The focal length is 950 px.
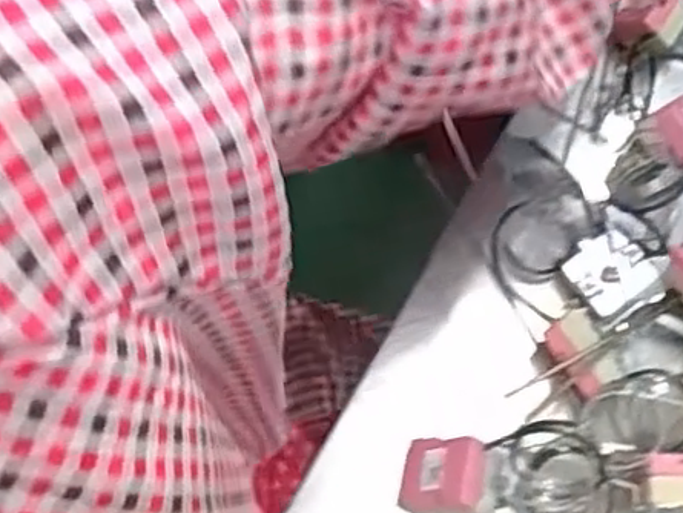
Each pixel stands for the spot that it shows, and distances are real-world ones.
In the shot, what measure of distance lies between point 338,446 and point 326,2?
311mm

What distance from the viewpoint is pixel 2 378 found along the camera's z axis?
7.02 inches

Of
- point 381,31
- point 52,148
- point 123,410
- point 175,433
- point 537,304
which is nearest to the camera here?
point 52,148

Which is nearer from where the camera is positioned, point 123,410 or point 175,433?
point 123,410

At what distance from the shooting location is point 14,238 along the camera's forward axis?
0.570ft

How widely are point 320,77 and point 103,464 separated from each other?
0.355 feet

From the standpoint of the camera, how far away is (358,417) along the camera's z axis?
504 millimetres

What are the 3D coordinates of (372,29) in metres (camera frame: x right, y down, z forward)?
(0.008, -0.061, 0.255)

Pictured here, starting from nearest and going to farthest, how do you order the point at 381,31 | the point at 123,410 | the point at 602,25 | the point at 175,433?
the point at 123,410 → the point at 175,433 → the point at 381,31 → the point at 602,25

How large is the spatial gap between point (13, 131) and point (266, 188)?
0.063 meters

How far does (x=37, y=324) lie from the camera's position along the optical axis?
176 mm

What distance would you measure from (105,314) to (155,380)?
0.091 feet

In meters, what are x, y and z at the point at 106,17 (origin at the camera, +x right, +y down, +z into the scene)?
(-0.044, -0.045, 0.180)

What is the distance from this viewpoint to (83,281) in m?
0.189

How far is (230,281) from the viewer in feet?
0.772

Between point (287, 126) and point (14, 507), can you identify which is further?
point (287, 126)

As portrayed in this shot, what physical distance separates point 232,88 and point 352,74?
6.4cm

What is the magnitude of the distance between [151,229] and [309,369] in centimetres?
36.4

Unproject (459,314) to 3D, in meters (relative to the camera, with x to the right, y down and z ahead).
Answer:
(0.064, 0.031, 0.514)

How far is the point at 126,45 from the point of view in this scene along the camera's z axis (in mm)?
182

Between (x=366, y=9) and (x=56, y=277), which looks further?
(x=366, y=9)

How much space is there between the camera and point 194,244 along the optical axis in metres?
0.218

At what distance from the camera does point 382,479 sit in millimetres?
494
